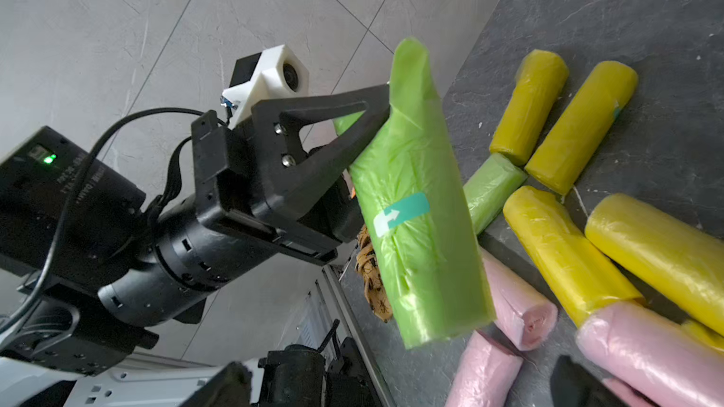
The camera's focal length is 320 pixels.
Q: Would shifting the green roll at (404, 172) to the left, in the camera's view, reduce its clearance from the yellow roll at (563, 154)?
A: no
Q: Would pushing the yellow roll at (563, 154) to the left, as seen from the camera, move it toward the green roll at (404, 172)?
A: yes
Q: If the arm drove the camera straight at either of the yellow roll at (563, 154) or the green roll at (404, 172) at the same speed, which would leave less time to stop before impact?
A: the green roll
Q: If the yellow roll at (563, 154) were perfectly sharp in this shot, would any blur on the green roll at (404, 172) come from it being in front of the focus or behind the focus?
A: in front of the focus
